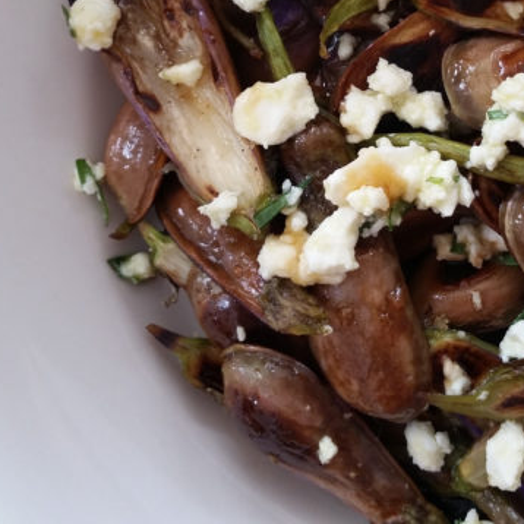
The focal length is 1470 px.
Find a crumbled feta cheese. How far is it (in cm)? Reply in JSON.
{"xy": [401, 177], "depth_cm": 27.4}
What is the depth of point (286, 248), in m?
0.277
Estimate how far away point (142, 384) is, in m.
0.298
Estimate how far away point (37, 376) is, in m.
0.288
